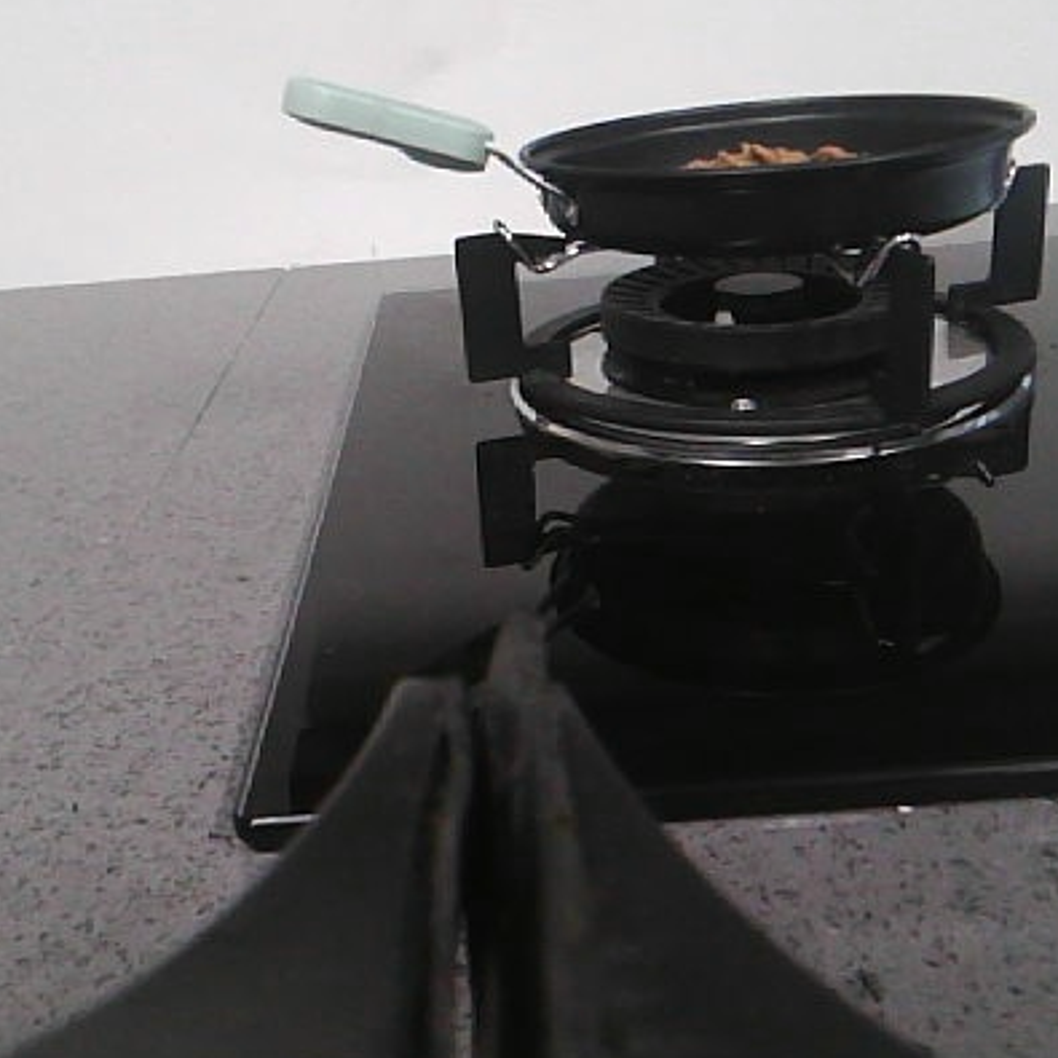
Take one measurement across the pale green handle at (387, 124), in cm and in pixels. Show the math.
True size ≈ 6.3 cm
Edge pixels: (286, 96), (489, 153)
Size in pixels = √((489 − 286)² + (153 − 96)²) = 211 px
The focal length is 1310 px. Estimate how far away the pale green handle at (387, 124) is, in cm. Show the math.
Depth = focal length × true size ÷ size in pixels = 1310 × 6.3 ÷ 211 = 39.1 cm
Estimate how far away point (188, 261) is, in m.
0.72
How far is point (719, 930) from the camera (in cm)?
7.8
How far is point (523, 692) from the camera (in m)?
0.12
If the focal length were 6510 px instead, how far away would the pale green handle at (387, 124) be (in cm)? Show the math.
Depth = focal length × true size ÷ size in pixels = 6510 × 6.3 ÷ 211 = 194.4 cm
